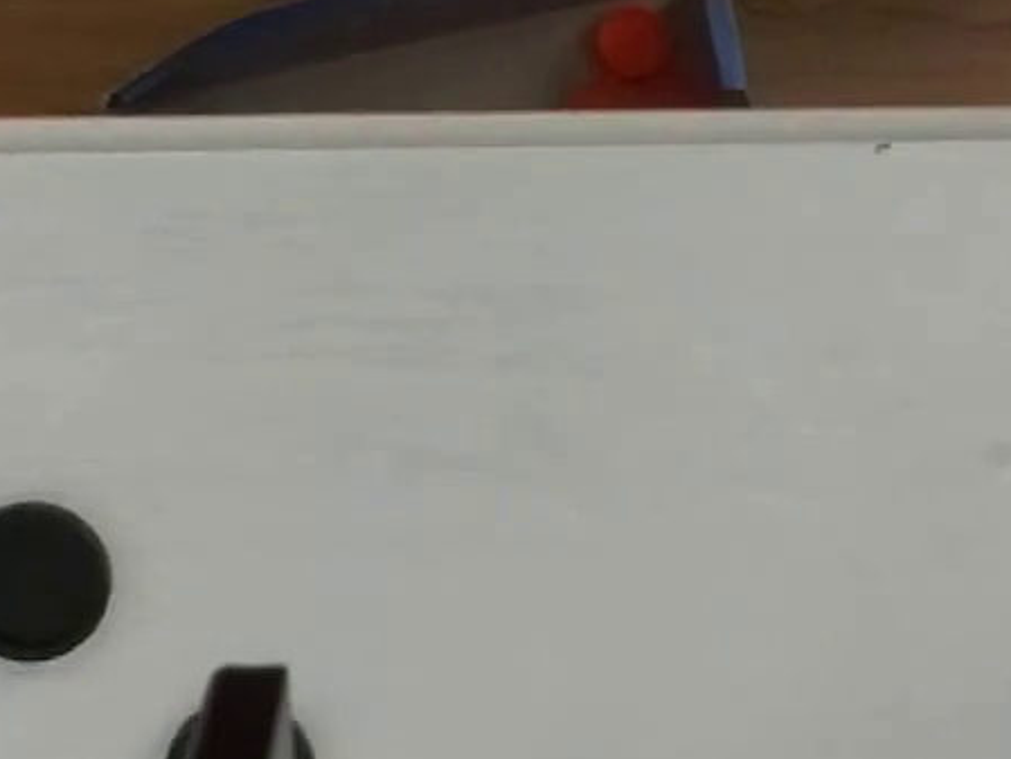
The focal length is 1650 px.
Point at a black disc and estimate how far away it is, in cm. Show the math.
Pixel: (28, 579)
Edge pixels: (30, 503), (30, 661)
Span in pixels = 661 - 503 = 158 px
Physical span ~ 3.2 cm
Depth = focal length * physical span / span in pixels = 1650 * 3.2 / 158 = 33.4 cm
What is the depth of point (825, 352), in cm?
34.0
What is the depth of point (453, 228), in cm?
33.0
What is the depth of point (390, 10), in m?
0.74
